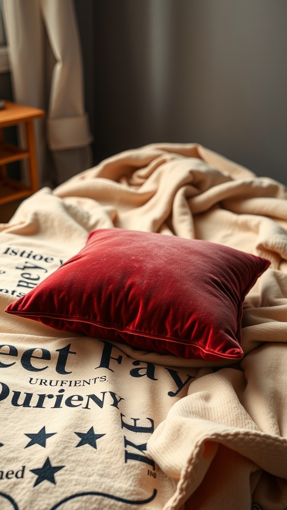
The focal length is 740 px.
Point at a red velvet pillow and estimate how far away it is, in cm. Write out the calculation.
Position in the image: (150, 293)
Opposite edges: (12, 303), (244, 295)
Apparent size = sqrt((244 - 12)^2 + (303 - 295)^2) = 232 px
True size ≈ 45.0 cm
Distance from the camera = focal length * true size / apparent size = 740 * 45.0 / 232 = 143.5 cm
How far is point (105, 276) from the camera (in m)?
1.438
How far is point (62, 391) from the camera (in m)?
1.352
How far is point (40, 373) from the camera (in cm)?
139.4
